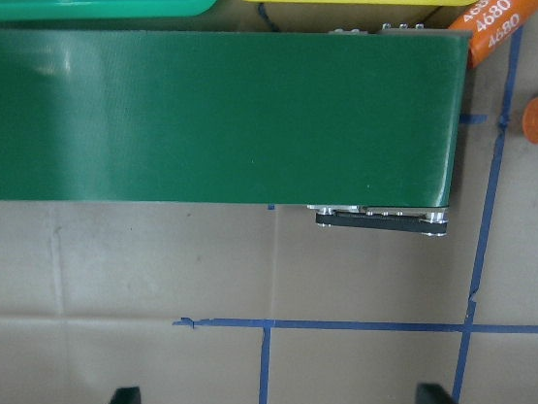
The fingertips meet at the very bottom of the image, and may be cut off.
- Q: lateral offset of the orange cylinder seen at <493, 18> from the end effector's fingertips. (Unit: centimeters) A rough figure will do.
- About 21 cm to the right.
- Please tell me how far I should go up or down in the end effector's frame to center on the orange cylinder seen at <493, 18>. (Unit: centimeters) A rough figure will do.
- It's 23 cm up in the gripper's frame.
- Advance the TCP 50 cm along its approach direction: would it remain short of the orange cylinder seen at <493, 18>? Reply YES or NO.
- NO
